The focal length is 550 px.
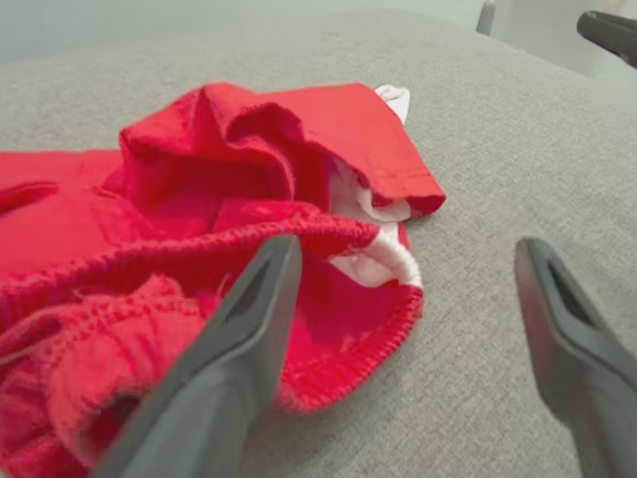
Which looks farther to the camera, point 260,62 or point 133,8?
point 133,8

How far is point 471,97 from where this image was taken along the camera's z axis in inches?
15.38

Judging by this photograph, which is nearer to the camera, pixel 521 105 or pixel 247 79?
pixel 247 79

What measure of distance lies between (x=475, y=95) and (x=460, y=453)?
293mm

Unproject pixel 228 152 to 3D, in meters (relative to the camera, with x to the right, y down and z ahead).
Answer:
(-0.028, -0.028, 0.176)

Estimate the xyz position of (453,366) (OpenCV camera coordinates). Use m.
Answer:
(0.049, 0.046, 0.193)

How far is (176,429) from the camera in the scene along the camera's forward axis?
0.07 meters

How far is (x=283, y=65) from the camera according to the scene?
375 mm

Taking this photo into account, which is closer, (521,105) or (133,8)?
(521,105)

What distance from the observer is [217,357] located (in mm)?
81

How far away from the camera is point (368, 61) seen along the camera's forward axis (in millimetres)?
413

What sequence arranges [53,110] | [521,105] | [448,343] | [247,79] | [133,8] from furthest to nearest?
1. [133,8]
2. [521,105]
3. [247,79]
4. [53,110]
5. [448,343]

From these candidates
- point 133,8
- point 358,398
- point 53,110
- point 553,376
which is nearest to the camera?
point 553,376

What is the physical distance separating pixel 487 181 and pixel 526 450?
0.16m

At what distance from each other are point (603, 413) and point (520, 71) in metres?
0.45

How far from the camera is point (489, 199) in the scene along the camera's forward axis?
0.929 feet

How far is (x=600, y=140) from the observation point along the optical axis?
1.206ft

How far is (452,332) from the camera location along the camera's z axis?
20.5cm

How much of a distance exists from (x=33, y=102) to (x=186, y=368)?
0.26m

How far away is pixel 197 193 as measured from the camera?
193 millimetres

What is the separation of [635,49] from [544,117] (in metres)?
0.20

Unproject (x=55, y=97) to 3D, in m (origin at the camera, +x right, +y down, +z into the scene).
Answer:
(-0.139, -0.076, 0.301)
